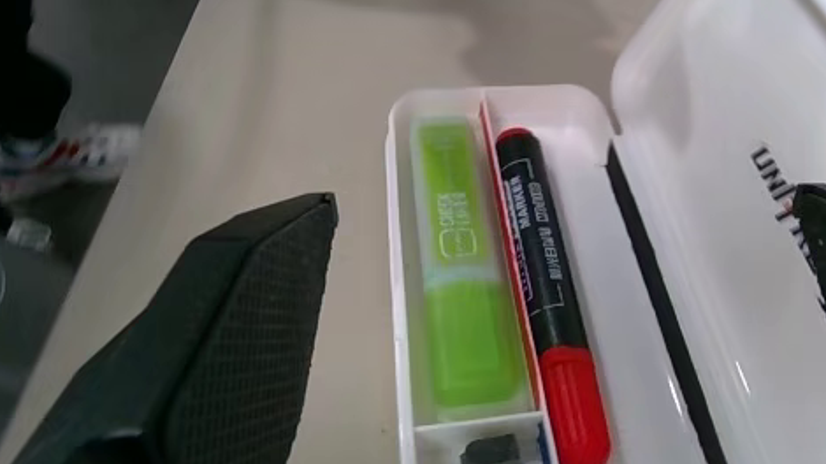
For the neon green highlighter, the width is 1.0 inches.
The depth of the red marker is 7.7 inches.
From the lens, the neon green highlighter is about 8.3 inches away.
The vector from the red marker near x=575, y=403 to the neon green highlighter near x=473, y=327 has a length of 1.5 inches.
